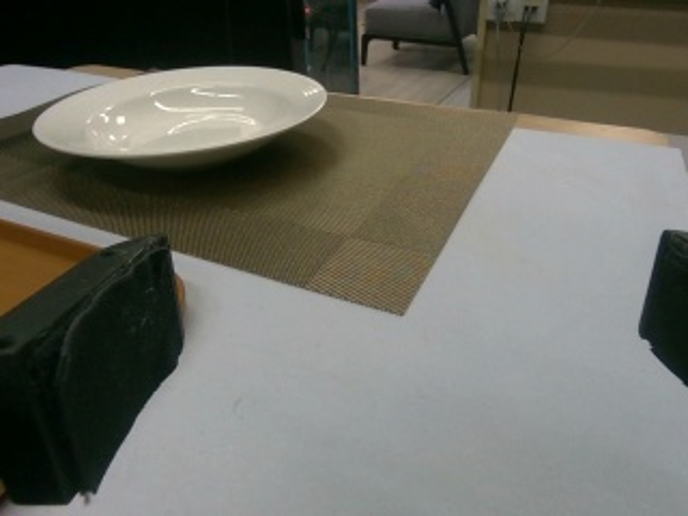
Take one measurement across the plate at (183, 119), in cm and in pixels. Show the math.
Real size ≈ 19.8 cm
Edges: (33, 131), (320, 107)
Apparent size = √((320 − 33)² + (131 − 107)²) = 288 px
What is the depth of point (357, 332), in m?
0.21
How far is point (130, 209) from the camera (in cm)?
29.9
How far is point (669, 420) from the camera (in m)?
0.17
